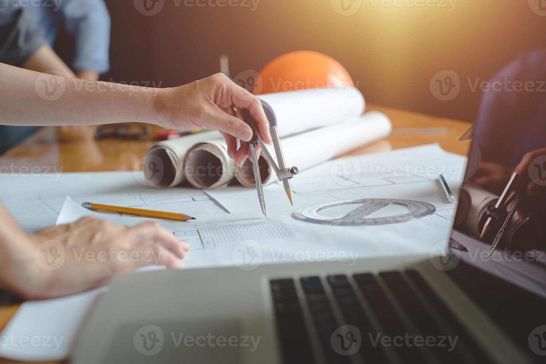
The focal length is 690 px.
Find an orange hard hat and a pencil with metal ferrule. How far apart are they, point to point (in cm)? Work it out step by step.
Orange hard hat: pixel (302, 74), depth ~ 150.6 cm
Pencil with metal ferrule: pixel (138, 211), depth ~ 94.4 cm
Offset in the image plane ~ 37.3 cm
Depth offset = 150.6 - 94.4 = 56.2 cm
Distance = sqrt(offset in the image plane**2 + depth offset**2) = sqrt(37.3**2 + 56.2**2) = 67.5 cm
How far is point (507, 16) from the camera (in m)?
1.516
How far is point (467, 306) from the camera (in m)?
0.656
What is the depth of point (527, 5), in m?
1.444
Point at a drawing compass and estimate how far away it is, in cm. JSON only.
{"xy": [272, 161], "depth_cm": 95.5}
